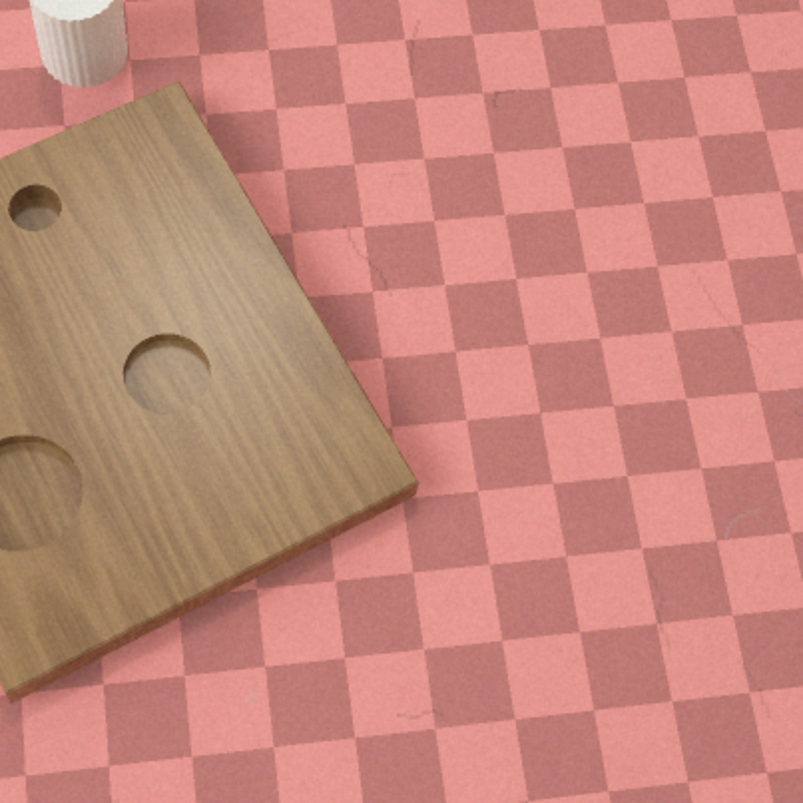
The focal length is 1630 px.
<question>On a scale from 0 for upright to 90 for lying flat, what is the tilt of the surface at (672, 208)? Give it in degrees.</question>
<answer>90 deg</answer>
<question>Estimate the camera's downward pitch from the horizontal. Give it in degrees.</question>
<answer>67 deg</answer>
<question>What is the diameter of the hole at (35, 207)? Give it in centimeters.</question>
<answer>1 centimeter</answer>
